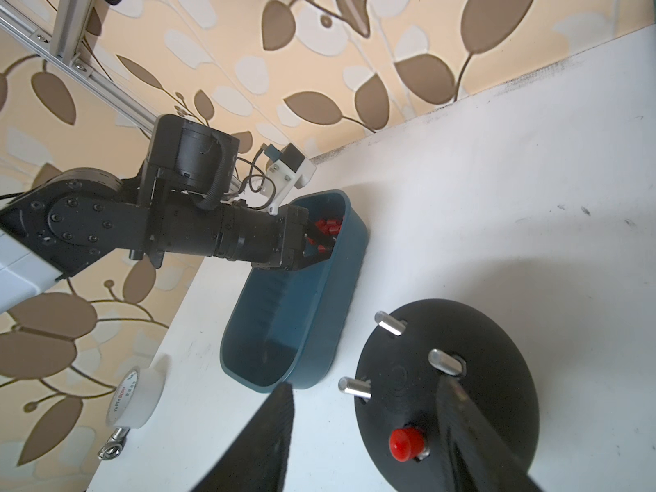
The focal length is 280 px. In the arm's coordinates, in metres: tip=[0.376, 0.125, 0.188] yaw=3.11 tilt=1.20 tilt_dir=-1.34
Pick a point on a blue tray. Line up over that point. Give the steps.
Blue tray: at (282, 333)
Spot straight below the gripper: (436, 421)
Error right in the picture ≈ -0.263 m
Error up in the picture ≈ 0.129 m
Picture right, in the arm's axes = (cos(yaw), sin(yaw)) = (cos(3.11), sin(3.11)) = (-1.000, 0.032)
Picture up, in the arm's axes = (-sin(yaw), cos(yaw)) = (-0.032, -1.000)
Move = error right × picture right + error up × picture up = -0.263 × (-1.000, 0.032) + 0.129 × (-0.032, -1.000) = (0.259, -0.137) m
Target = tip + move = (0.376, 0.125) + (0.259, -0.137) = (0.635, -0.012) m
Distance to move = √(0.259² + (-0.137)²) = 0.293 m
Lined up to begin with (within 0.02 m)? 0.293 ≥ 0.02, so no
